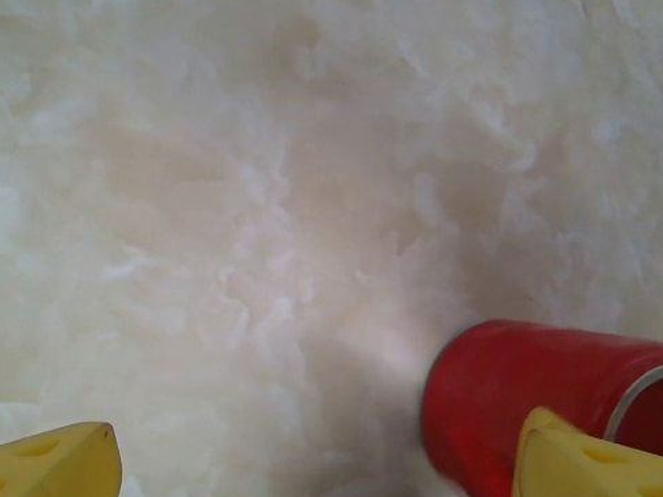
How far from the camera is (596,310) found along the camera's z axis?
288 millimetres

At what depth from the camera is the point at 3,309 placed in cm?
18.6

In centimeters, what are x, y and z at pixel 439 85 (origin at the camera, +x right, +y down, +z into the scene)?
(5.2, -7.8, 26.0)

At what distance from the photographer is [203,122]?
21.7 centimetres

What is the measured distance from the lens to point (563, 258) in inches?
11.10

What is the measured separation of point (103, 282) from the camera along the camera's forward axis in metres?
0.199

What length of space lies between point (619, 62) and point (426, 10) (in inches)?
4.95

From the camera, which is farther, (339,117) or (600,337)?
(339,117)

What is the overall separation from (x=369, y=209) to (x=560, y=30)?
153mm

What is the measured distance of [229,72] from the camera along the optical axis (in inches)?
8.74

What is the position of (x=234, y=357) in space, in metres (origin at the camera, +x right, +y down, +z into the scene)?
(-0.039, 0.044, 0.215)

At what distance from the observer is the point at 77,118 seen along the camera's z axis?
199 mm

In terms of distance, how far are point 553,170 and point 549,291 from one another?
6.3 cm

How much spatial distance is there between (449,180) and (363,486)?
14.4 cm

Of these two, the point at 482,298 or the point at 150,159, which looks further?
the point at 482,298

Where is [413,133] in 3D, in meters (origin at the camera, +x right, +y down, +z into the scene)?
(0.038, -0.053, 0.253)

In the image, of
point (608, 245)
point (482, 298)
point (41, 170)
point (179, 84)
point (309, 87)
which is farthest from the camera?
point (608, 245)

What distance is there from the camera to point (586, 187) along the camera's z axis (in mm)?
291

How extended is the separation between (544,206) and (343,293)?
4.72 inches

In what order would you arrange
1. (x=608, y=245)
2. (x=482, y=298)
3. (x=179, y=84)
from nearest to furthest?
1. (x=179, y=84)
2. (x=482, y=298)
3. (x=608, y=245)

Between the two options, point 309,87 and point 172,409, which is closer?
point 172,409

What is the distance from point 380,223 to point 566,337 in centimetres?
8.9

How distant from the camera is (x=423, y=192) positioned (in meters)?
0.253
